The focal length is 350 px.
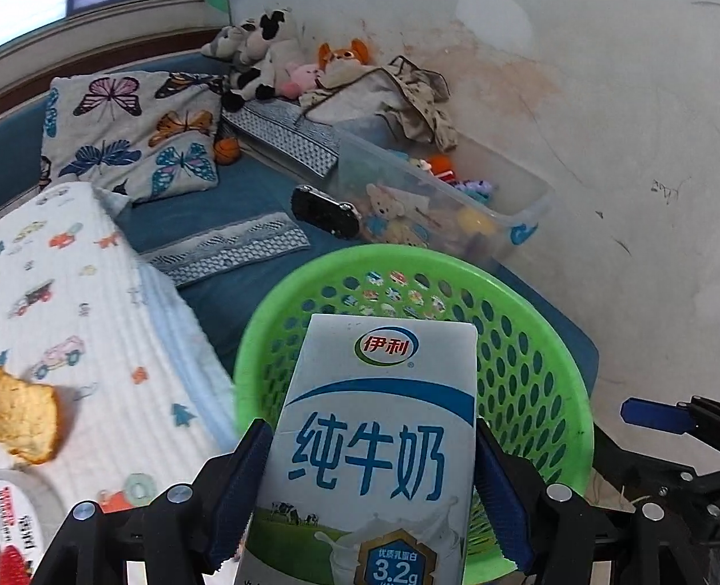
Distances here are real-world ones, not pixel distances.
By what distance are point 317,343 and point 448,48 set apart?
90.0 cm

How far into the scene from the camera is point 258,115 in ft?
3.23

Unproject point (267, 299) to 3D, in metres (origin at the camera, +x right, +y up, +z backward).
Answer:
(-0.066, -0.004, -0.244)

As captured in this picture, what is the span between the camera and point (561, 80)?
0.57 metres

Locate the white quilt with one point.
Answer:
(53, 289)

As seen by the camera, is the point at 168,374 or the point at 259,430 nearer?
the point at 259,430

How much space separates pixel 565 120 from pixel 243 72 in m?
1.00

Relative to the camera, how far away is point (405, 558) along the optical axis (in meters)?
0.07

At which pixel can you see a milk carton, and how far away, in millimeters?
[368,461], 95 millimeters

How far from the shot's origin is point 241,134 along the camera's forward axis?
1.04 metres

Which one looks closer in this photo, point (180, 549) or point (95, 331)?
point (180, 549)

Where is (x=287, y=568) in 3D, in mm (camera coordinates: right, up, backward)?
(-21, -74, -73)

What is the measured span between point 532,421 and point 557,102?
69.1 cm

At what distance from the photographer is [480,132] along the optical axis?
2.536ft

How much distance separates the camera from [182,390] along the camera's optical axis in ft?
0.63

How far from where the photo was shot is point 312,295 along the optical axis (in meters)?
0.28

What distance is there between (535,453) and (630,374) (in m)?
0.71

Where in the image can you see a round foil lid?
(4, 541)

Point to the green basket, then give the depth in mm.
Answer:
(533,381), 292 mm

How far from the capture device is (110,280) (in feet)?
0.79
